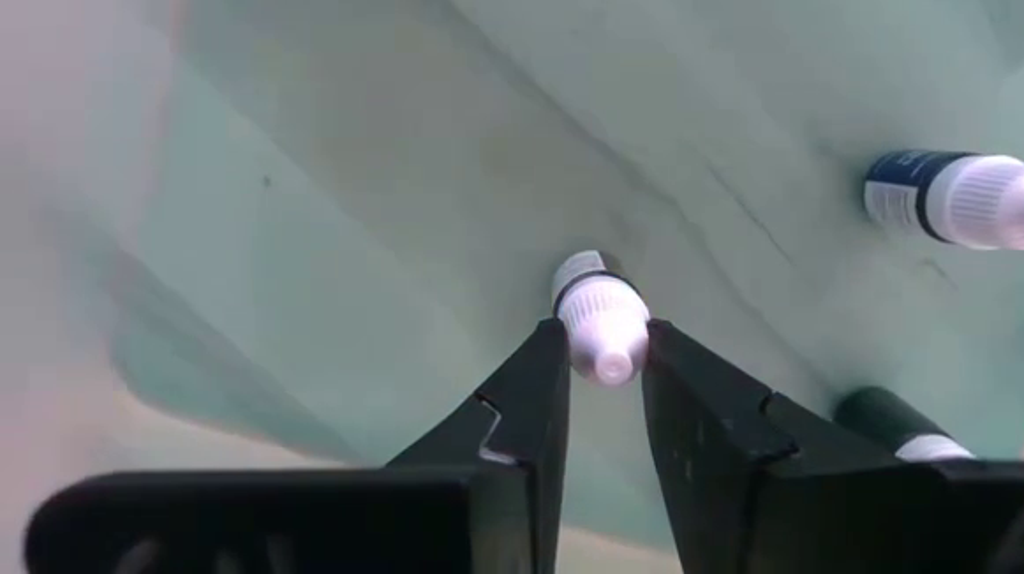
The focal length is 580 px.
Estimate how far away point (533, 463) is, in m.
0.06
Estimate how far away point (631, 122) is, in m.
0.14
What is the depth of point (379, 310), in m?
0.14
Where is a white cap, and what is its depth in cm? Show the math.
Position in the image: (1005, 205)
Endpoints: (1011, 247), (1015, 159)
Apparent size = √((1015 − 1011)² + (247 − 159)²) = 88 px
Actual size ≈ 1.6 cm
Distance from the camera = focal length × actual size ÷ apparent size = 580 × 1.6 ÷ 88 = 10.5 cm
